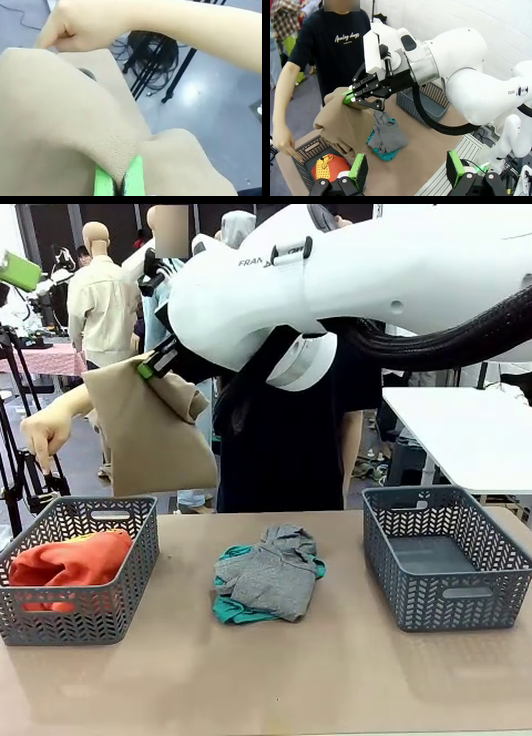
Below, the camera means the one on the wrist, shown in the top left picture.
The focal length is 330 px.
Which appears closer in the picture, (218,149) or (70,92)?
(70,92)

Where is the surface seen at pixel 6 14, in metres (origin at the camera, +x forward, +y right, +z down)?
(1.829, -0.757, -0.494)

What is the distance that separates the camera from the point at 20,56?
0.147 m

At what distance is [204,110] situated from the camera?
196.3 centimetres

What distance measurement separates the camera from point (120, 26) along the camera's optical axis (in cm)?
36.2

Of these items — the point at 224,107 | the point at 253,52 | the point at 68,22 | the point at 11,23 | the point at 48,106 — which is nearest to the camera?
the point at 48,106

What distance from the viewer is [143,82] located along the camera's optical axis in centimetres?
155.2

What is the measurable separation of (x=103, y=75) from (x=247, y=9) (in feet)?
8.365

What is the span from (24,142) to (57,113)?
0.023 metres

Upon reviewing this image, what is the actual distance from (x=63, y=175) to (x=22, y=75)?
0.049 metres

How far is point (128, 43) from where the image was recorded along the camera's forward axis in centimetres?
203.9

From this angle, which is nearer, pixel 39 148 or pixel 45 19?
pixel 39 148

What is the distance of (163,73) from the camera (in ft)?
6.579

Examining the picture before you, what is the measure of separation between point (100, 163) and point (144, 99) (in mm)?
1728

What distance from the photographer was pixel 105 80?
0.728m

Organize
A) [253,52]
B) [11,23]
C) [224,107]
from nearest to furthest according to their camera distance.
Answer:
[253,52] → [11,23] → [224,107]

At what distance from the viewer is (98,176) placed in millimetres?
126

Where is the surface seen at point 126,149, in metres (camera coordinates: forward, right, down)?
(0.132, -0.002, 0.021)

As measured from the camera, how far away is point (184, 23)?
0.384 metres

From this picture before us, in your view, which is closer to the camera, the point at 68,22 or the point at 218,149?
the point at 68,22

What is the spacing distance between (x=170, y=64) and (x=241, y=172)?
0.804m

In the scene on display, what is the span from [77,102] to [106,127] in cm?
1.7

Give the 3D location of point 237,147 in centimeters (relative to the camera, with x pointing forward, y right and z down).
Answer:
(190.0, 64.1, 30.1)
